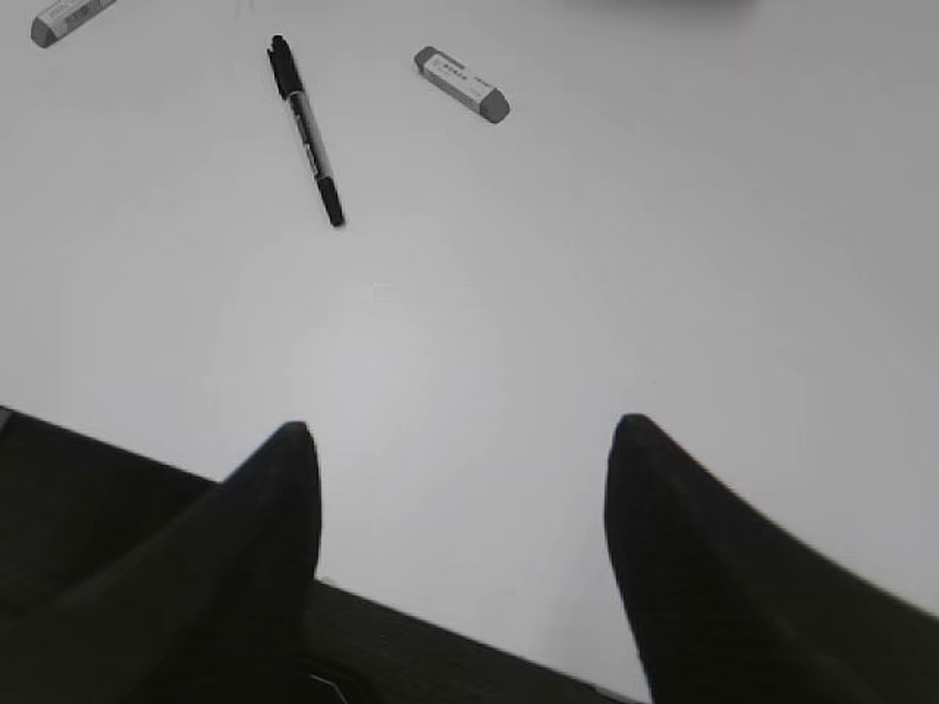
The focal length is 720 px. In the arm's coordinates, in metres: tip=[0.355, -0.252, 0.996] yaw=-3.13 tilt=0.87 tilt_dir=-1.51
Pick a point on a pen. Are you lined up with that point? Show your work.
Pen: pixel (307, 131)
Where the gripper would land if lowered vertically: (486, 591)
Gap right in the picture ≈ -0.095 m
Gap up in the picture ≈ 0.247 m
Picture right, in the arm's axes = (cos(yaw), sin(yaw)) = (cos(-3.13), sin(-3.13)) = (-1.000, -0.012)
Picture up, in the arm's axes = (-sin(yaw), cos(yaw)) = (0.012, -1.000)
Move = gap right * picture right + gap up * picture up = -0.095 * (-1.000, -0.012) + 0.247 * (0.012, -1.000) = (0.098, -0.246) m
New position = tip + move = (0.355, -0.252) + (0.098, -0.246) = (0.453, -0.498) m
Length of the move = sqrt(0.098^2 + (-0.246)^2) = 0.265 m
Lined up (within 0.02 m)? 0.265 >= 0.02, so no
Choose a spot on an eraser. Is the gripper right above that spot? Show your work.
Eraser: pixel (461, 81)
Where the gripper would land if lowered vertically: (486, 591)
Gap right in the picture ≈ -0.007 m
Gap up in the picture ≈ 0.280 m
Picture right, in the arm's axes = (cos(yaw), sin(yaw)) = (cos(-3.13), sin(-3.13)) = (-1.000, -0.012)
Picture up, in the arm's axes = (-sin(yaw), cos(yaw)) = (0.012, -1.000)
Move = gap right * picture right + gap up * picture up = -0.007 * (-1.000, -0.012) + 0.280 * (0.012, -1.000) = (0.010, -0.280) m
New position = tip + move = (0.355, -0.252) + (0.010, -0.280) = (0.365, -0.532) m
Length of the move = sqrt(0.010^2 + (-0.280)^2) = 0.280 m
Lined up (within 0.02 m)? 0.280 >= 0.02, so no
